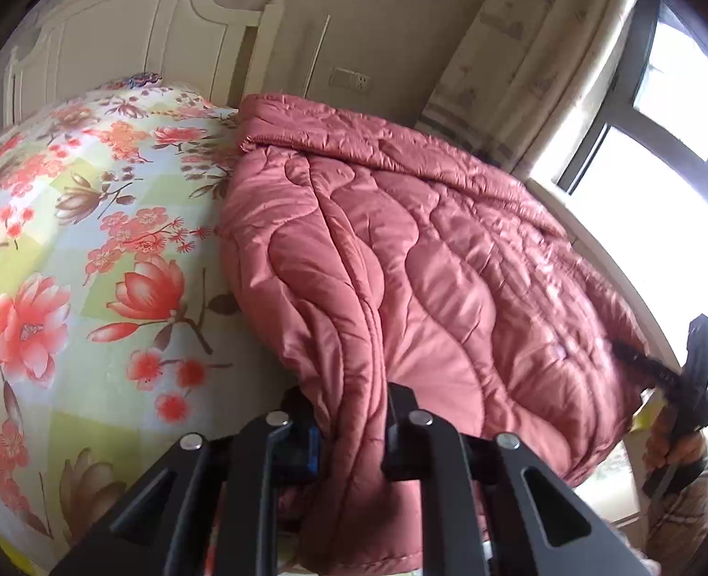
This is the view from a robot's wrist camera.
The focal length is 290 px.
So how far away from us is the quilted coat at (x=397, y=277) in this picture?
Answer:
6.7 inches
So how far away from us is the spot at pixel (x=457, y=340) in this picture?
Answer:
6.1 inches
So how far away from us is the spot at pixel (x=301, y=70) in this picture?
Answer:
33.1 inches
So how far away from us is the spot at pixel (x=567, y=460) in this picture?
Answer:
4.4 inches
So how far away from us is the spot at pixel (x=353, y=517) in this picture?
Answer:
2.5 inches
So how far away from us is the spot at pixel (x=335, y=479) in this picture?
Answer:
2.8 inches
